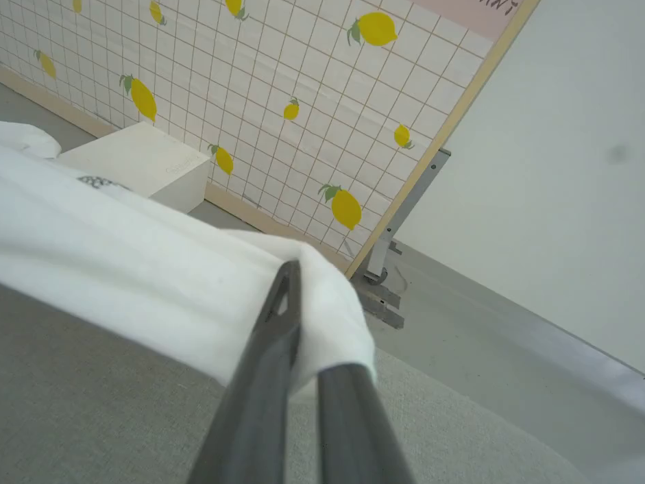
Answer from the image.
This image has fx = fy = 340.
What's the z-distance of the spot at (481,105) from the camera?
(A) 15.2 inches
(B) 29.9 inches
B
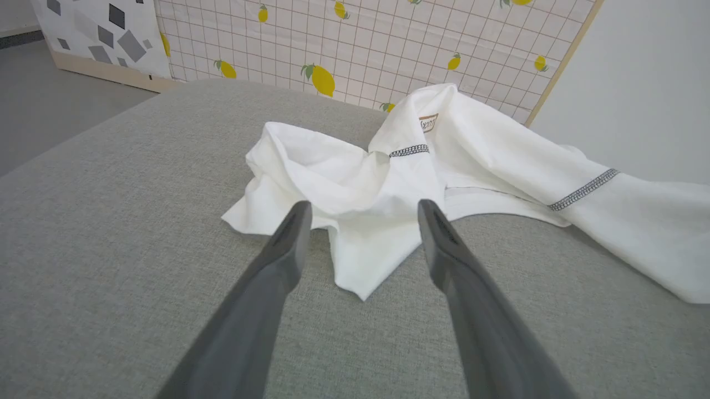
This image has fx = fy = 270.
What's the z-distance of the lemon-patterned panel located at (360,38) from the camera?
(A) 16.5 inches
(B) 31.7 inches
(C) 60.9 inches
B
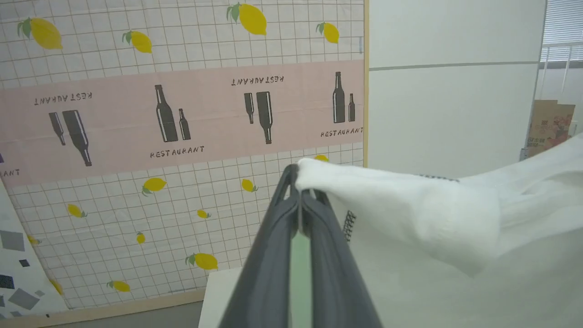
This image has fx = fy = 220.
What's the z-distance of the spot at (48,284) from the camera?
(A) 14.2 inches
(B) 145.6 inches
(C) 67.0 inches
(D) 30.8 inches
D
